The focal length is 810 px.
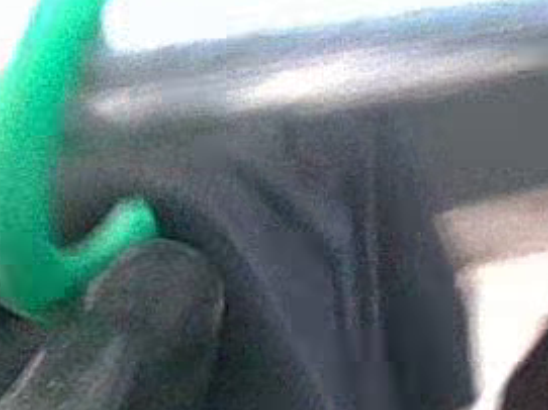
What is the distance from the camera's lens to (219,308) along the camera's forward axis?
0.297 ft

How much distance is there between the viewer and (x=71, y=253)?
0.087 m

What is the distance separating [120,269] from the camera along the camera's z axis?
8.5 centimetres

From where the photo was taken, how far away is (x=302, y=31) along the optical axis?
84 mm

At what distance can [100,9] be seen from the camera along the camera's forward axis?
72 mm

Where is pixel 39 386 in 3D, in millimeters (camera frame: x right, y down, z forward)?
(-19, 15, 69)

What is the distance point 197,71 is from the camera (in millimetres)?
81

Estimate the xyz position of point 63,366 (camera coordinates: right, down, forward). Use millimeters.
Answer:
(-18, 14, 70)

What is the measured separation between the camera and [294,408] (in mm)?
103

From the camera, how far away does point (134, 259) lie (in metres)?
0.087

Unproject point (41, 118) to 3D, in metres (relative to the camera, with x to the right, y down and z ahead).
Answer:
(-0.020, -0.007, 0.074)

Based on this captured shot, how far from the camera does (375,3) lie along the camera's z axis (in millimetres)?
89
